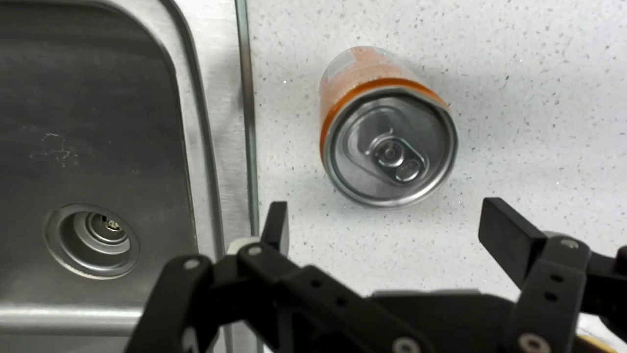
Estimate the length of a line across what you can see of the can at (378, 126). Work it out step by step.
Actual size ≈ 5.2 cm
Edge pixels: (321, 126), (454, 126)
Apparent size = 454 − 321 = 133 px
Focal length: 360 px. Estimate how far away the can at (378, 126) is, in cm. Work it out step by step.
Depth = focal length × actual size / apparent size = 360 × 5.2 / 133 = 14.1 cm
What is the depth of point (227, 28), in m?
0.215
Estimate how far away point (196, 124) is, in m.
0.245
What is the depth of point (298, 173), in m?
0.264
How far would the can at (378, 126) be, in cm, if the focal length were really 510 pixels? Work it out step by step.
Depth = focal length × actual size / apparent size = 510 × 5.2 / 133 = 19.9 cm
